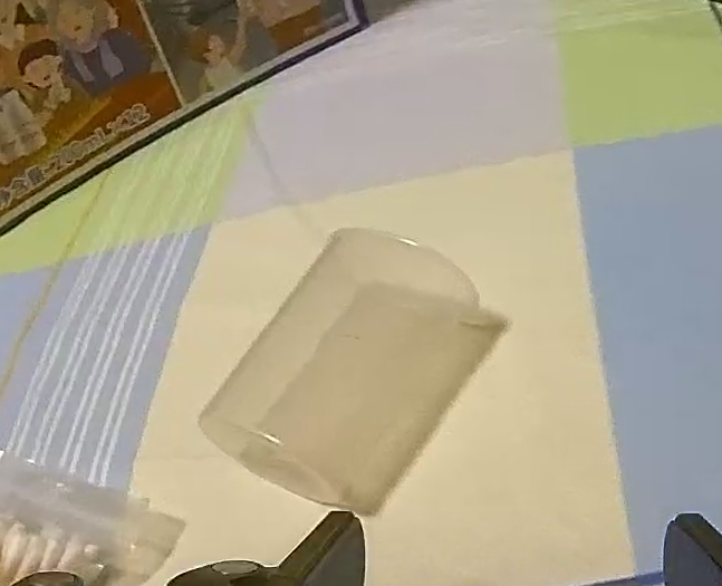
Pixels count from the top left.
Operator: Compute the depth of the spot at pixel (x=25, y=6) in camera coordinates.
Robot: 339 millimetres
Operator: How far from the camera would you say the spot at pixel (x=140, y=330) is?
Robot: 302 millimetres
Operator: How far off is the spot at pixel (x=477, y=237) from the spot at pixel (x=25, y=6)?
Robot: 229 millimetres
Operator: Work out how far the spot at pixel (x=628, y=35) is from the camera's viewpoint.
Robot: 352 millimetres
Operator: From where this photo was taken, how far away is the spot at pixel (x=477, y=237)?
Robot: 282 millimetres
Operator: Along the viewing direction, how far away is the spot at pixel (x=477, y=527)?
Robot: 204 millimetres
